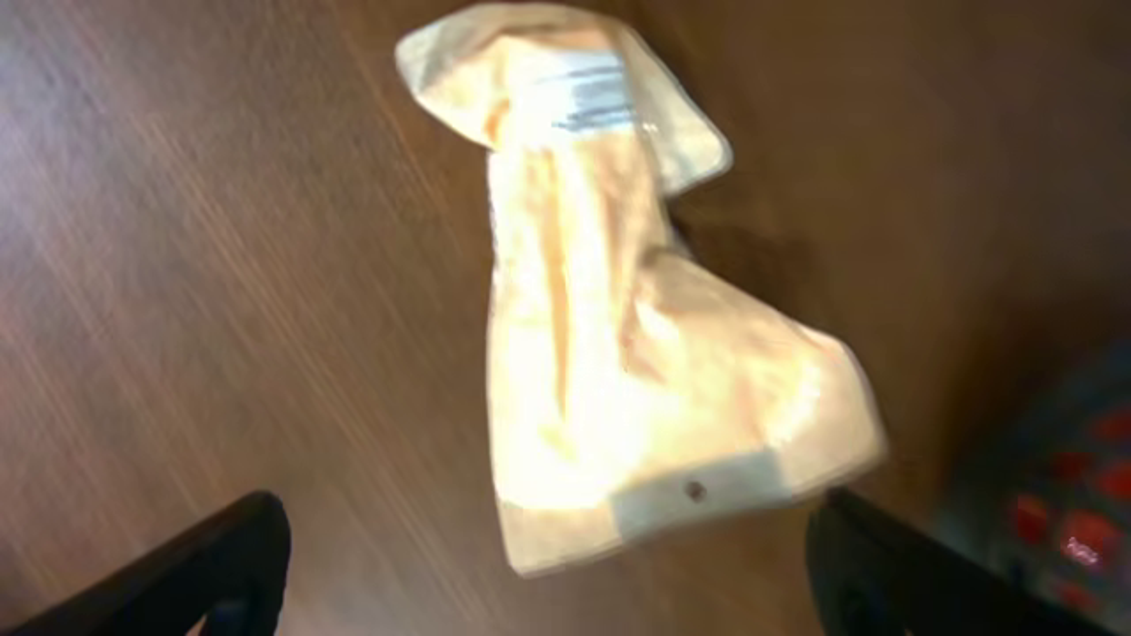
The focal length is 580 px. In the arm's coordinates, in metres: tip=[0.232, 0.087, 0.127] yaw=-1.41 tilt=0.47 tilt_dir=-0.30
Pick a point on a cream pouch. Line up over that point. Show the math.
Cream pouch: pixel (681, 407)
Spot straight below the gripper: (490, 392)
Gap right in the picture ≈ 0.067 m
Gap up in the picture ≈ -0.003 m
Picture right, in the arm's axes = (cos(yaw), sin(yaw)) = (cos(-1.41), sin(-1.41)) = (0.160, -0.987)
Picture up, in the arm's axes = (-sin(yaw), cos(yaw)) = (0.987, 0.160)
Move = gap right × picture right + gap up × picture up = 0.067 × (0.160, -0.987) + (-0.003) × (0.987, 0.160) = (0.008, -0.067) m
Goal = tip + move = (0.232, 0.087) + (0.008, -0.067) = (0.240, 0.020) m
Length of the move = √(0.008² + (-0.067)²) = 0.067 m
Already lined up (within 0.02 m)? 0.067 ≥ 0.02, so no
